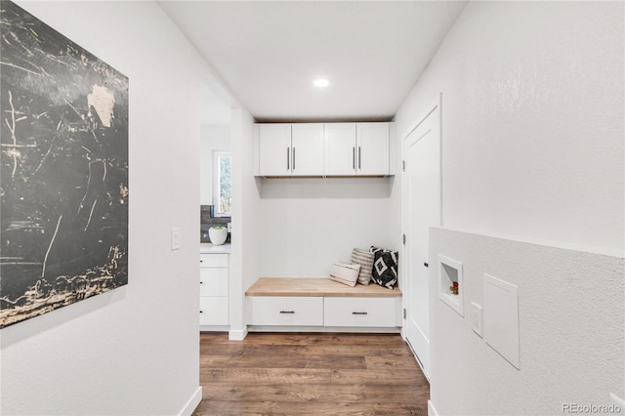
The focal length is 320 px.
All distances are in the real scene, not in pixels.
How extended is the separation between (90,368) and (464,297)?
1.62m

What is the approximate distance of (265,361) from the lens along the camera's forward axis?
9.29ft

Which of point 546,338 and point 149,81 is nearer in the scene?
point 546,338

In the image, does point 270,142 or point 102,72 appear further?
point 270,142

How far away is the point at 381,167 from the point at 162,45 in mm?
2586

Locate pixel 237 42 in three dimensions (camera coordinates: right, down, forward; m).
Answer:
(-0.49, -1.08, 2.06)

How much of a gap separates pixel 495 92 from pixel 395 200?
2.25 meters

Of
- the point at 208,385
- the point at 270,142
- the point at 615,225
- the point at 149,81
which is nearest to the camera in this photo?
the point at 615,225

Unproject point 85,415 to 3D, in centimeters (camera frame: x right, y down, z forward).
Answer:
(-86, 79, 120)

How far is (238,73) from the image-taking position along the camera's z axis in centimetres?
255

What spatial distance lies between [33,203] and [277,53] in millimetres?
1758

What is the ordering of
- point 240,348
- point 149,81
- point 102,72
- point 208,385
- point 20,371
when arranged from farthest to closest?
point 240,348
point 208,385
point 149,81
point 102,72
point 20,371

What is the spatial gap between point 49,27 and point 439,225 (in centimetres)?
211

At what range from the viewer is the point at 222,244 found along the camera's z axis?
392cm

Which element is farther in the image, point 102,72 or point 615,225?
point 102,72

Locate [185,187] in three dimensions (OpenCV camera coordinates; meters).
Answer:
(-0.80, -0.12, 1.97)

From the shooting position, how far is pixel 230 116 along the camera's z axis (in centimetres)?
357

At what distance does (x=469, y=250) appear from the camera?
4.75 feet

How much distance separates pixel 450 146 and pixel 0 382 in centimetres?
217

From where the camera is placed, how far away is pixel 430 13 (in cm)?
175

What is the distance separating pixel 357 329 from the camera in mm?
3480

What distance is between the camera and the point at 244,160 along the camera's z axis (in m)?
3.35

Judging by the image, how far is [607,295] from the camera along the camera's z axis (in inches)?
28.5
